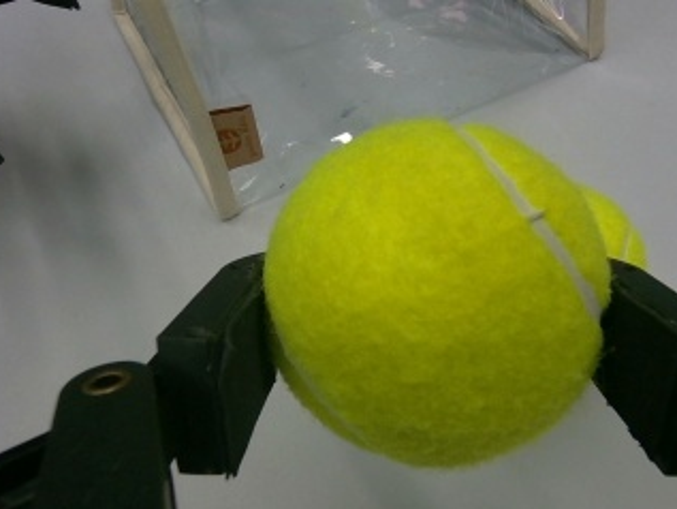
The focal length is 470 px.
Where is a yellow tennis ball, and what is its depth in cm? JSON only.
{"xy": [436, 274], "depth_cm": 6.5}
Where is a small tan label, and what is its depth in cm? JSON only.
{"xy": [233, 120], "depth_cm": 19.4}
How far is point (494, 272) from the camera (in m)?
0.07
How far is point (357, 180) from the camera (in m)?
0.07
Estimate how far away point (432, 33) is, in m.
0.31
